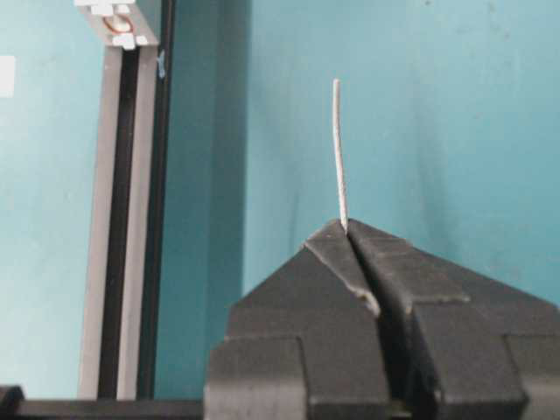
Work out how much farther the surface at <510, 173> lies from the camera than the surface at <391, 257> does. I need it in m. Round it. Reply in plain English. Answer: The range offset of the surface at <510, 173> beyond the surface at <391, 257> is 0.11 meters.
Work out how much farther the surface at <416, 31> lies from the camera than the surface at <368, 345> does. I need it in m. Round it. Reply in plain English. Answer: The range offset of the surface at <416, 31> beyond the surface at <368, 345> is 0.16 meters.
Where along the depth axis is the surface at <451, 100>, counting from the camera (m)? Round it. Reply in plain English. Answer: The surface at <451, 100> sits 0.23 meters from the camera.
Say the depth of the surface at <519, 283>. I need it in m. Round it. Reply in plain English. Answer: The camera depth at the surface at <519, 283> is 0.21 meters.
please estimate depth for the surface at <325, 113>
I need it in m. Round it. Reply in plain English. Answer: The surface at <325, 113> is at a depth of 0.23 meters.
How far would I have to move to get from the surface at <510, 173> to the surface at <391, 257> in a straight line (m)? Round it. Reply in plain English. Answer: A straight line from the surface at <510, 173> to the surface at <391, 257> would be 0.13 meters long.
